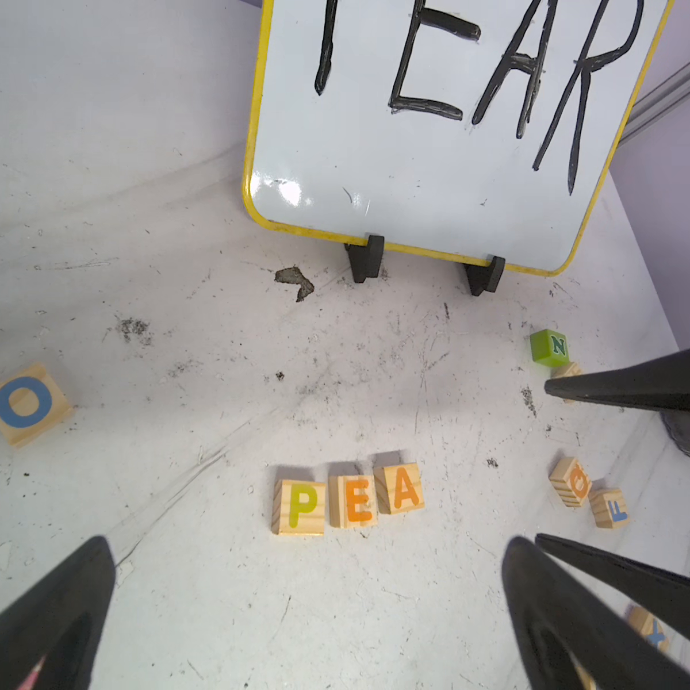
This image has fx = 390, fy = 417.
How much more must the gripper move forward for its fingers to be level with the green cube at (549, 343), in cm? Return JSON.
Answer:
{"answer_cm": 28}
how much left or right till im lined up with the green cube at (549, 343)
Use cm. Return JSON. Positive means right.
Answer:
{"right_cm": 24}
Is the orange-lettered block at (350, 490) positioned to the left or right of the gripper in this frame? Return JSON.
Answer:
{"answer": "right"}
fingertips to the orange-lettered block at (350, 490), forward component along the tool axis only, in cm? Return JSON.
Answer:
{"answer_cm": 12}
